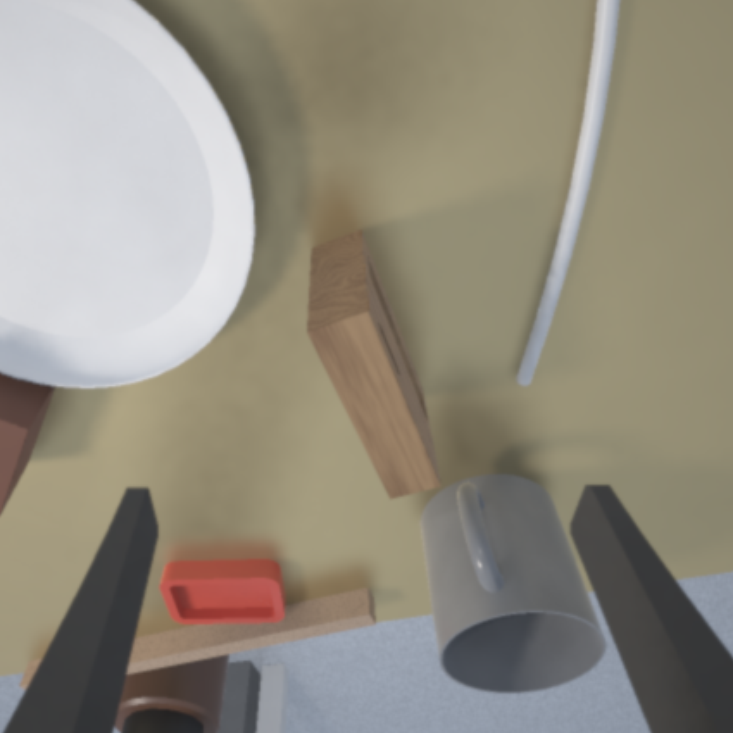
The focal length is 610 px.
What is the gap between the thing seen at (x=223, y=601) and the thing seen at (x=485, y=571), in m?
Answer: 0.093
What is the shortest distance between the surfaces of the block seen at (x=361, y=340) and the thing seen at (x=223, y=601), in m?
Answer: 0.144
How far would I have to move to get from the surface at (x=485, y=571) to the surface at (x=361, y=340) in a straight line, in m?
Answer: 0.132
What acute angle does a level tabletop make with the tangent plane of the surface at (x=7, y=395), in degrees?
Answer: 90
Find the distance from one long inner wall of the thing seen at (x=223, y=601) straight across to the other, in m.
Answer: 0.039
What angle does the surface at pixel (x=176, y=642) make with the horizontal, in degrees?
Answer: 90
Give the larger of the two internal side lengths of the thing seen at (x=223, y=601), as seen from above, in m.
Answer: 0.064
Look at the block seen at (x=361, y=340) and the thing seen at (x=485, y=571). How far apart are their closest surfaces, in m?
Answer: 0.041
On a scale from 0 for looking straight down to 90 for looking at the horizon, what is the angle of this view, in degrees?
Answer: 36
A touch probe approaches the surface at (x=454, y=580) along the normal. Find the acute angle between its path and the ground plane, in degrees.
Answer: 0
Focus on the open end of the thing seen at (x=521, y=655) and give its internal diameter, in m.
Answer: 0.075
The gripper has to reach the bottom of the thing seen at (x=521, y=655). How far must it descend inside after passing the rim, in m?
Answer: 0.078
